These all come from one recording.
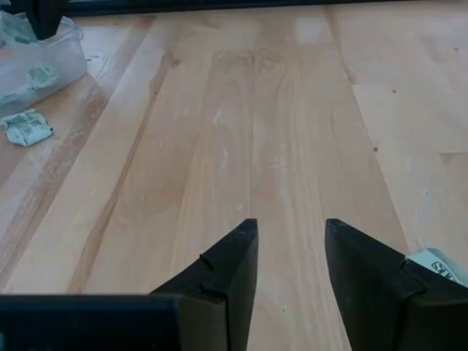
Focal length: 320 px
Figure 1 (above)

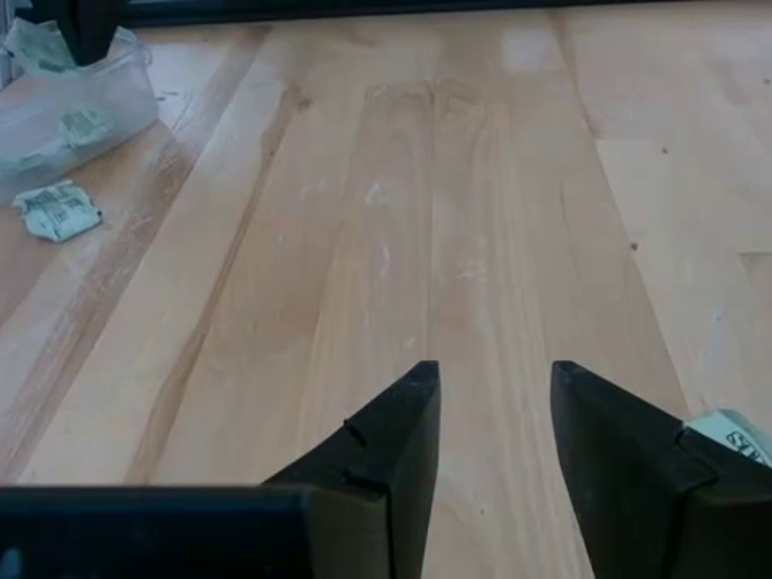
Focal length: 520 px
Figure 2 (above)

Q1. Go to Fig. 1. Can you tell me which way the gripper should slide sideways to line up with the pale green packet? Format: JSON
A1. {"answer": "left"}

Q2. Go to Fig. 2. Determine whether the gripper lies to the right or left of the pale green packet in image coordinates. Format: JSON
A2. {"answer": "right"}

